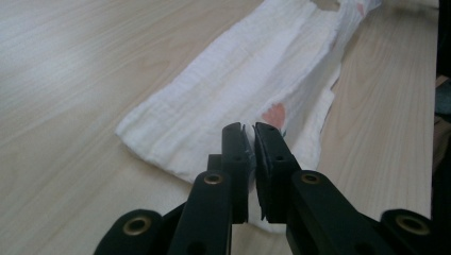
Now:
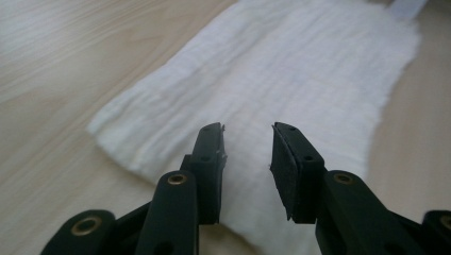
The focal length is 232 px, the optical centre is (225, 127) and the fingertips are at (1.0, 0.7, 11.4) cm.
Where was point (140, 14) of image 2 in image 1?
[151, 45]
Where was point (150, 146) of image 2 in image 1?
[161, 142]
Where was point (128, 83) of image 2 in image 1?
[143, 97]
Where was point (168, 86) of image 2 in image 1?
[174, 98]
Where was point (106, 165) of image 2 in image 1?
[129, 159]
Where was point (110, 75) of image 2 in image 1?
[129, 92]
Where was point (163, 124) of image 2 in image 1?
[171, 126]
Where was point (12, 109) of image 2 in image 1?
[58, 122]
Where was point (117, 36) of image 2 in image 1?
[134, 63]
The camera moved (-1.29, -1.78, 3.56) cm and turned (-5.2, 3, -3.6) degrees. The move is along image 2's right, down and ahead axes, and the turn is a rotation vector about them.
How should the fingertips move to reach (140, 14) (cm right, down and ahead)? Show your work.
In image 1: (151, 45)
Lens distortion: small
Without the rotation = (151, 45) rotated by (5.2, -3, 3.6) degrees = (141, 13)
Parallax in x = 141 - 140 = 1 px, too small to triangulate
Depth: about 18.6 cm
Right of the camera: about -6.9 cm
Down from the camera: about -9.2 cm
From the fingertips = (right, down, depth) - fingertips = (-6.9, -9.2, 18.6) - (1.0, 0.7, 11.4) = (-7.9, -9.9, 7.2) cm
Between the fingers? no
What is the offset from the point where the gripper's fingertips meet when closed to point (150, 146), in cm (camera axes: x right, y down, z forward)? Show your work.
In image 1: (161, 142)
Lens distortion: small
Without the rotation = (161, 142) rotated by (5.2, -3, 3.6) degrees = (148, 117)
Parallax in y = 117 - 146 = -29 px
Pixels from centre = 117 - 127 = -10 px
Depth = (focal length * move down - pixels from centre * move ahead) / parallax = (232 * (-1.78) - (-10) * 3.56) / (-29) = (-412.96 - (-35.6)) / (-29) = -377.36 / (-29) = 13.0 cm
Right of the camera = (x - centre x) * depth / focal length = (150 - 225) * 13.0 / 232 = -4.2 cm
Down from the camera = (y - centre y) * depth / focal length = (146 - 127) * 13.0 / 232 = 1.1 cm
From the fingertips = (right, down, depth) - fingertips = (-4.2, 1.1, 13.0) - (1.0, 0.7, 11.4) = (-5.2, 0.4, 1.6) cm
Between the fingers? no
